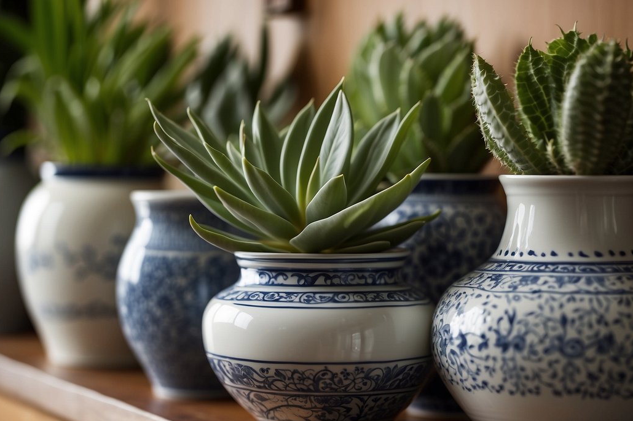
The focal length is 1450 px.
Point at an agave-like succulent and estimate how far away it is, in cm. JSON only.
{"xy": [295, 180], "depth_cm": 95.3}
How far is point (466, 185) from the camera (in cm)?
101.1
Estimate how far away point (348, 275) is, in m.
0.93
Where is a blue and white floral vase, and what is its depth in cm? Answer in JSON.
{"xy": [575, 329], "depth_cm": 82.7}
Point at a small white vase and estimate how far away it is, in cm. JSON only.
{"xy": [321, 342], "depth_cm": 90.2}
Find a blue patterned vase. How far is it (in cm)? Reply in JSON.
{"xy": [450, 251], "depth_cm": 100.7}
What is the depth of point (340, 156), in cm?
92.9
